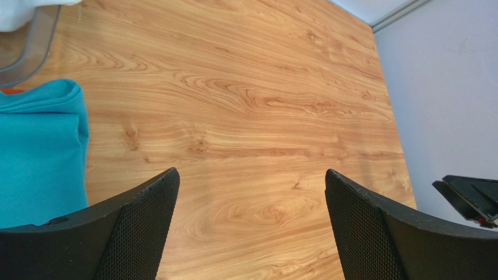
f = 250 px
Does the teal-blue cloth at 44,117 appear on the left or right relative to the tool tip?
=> left
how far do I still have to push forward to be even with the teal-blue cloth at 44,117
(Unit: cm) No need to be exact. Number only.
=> 5
